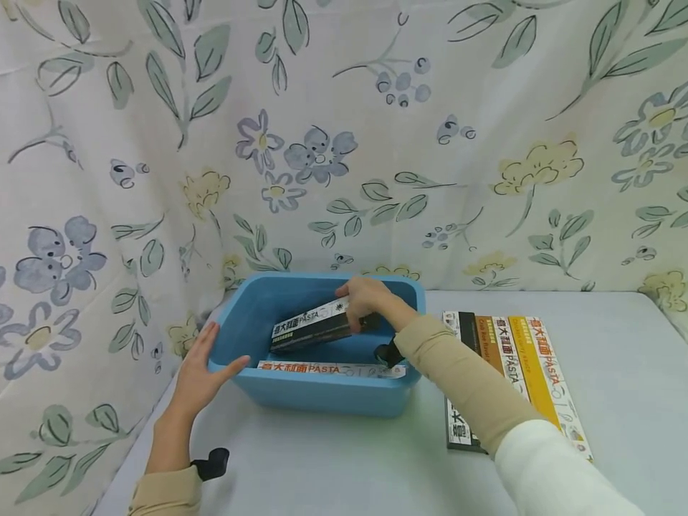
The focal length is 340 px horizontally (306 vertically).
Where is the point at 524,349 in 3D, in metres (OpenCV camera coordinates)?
(0.338, 0.190, 0.607)

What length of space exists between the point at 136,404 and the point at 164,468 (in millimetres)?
228

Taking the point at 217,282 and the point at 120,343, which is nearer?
the point at 120,343

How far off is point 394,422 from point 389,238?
376 mm

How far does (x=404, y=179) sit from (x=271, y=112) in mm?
240

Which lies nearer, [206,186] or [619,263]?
[206,186]

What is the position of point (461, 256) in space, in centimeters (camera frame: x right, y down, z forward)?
(24.9, -0.4, 69.7)

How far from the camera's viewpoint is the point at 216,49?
0.452 m

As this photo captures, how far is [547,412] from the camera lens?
50.7 cm

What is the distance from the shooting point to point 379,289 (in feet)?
1.496

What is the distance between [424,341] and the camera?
371 millimetres

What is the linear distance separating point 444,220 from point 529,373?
338mm

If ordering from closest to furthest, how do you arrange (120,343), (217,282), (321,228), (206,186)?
1. (120,343)
2. (206,186)
3. (321,228)
4. (217,282)

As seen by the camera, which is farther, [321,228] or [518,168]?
[321,228]

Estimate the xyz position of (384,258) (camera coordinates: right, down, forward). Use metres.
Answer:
(0.089, 0.002, 0.729)

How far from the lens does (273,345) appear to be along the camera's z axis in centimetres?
67.8

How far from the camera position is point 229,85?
0.493 meters

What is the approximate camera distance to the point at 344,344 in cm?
65.9

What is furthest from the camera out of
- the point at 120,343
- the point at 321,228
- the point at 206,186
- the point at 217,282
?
the point at 217,282

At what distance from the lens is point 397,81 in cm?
46.6

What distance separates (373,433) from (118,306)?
0.457 meters

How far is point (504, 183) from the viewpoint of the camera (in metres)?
0.556

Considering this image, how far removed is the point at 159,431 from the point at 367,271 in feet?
1.604
